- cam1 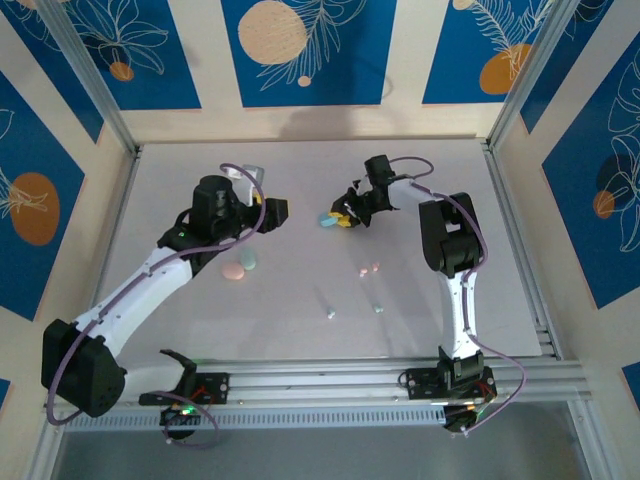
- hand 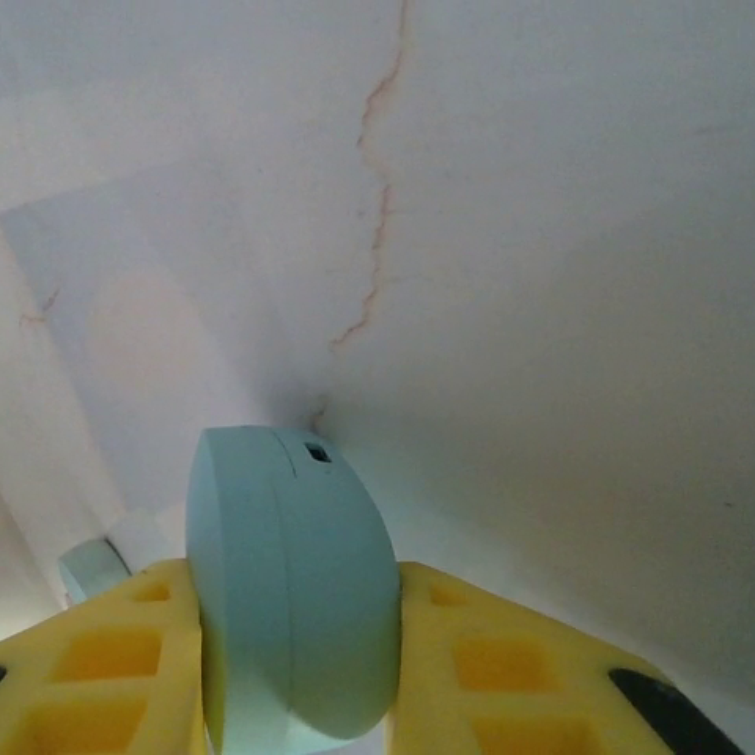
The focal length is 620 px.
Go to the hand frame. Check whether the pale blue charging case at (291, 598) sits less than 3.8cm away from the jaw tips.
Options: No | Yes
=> Yes
